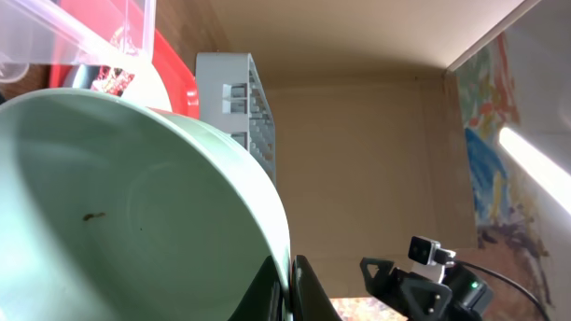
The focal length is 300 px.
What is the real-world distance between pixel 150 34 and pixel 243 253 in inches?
5.98

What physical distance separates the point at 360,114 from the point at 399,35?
0.334 metres

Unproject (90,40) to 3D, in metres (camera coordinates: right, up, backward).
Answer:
(-0.093, 0.057, -0.144)

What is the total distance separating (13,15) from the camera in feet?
0.412

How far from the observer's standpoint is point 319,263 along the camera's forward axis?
1059mm

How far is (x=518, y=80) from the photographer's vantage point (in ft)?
3.219

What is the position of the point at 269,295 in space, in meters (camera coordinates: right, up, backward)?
(-0.004, -0.030, -0.067)

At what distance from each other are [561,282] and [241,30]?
118.5 cm

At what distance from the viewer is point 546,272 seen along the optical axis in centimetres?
92.8

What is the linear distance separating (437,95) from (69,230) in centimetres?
120.8

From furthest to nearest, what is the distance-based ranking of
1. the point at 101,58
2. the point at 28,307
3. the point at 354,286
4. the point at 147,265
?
the point at 354,286 > the point at 101,58 > the point at 147,265 > the point at 28,307

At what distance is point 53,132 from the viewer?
107 mm

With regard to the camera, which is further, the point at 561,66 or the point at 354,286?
the point at 354,286

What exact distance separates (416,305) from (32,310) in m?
0.431

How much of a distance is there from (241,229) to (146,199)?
0.153 feet

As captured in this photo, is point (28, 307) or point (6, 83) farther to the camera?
point (6, 83)

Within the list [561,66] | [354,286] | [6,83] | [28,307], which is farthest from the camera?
[354,286]

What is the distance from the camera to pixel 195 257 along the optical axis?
5.35 inches

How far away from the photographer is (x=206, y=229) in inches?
5.22

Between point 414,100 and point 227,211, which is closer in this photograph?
point 227,211

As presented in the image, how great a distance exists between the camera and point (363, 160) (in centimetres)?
109.0

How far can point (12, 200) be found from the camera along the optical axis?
111mm

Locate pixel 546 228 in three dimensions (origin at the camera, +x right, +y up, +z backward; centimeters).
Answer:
(81.4, -21.1, -92.2)
